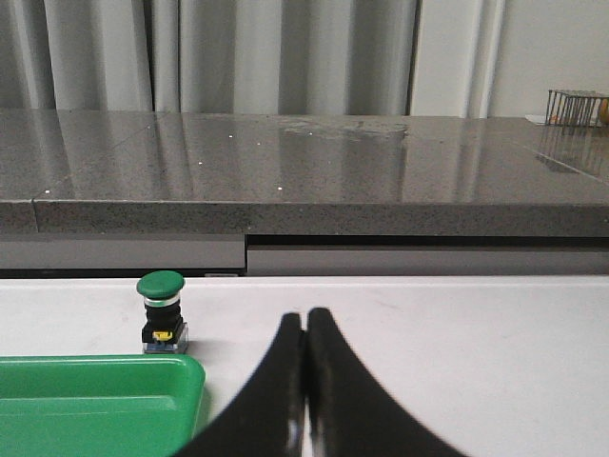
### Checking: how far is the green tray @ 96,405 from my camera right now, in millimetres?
369 mm

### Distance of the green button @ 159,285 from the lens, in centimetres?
39.1 cm

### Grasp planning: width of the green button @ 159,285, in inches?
1.4 in

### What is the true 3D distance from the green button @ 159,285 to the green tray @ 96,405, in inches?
4.0 in

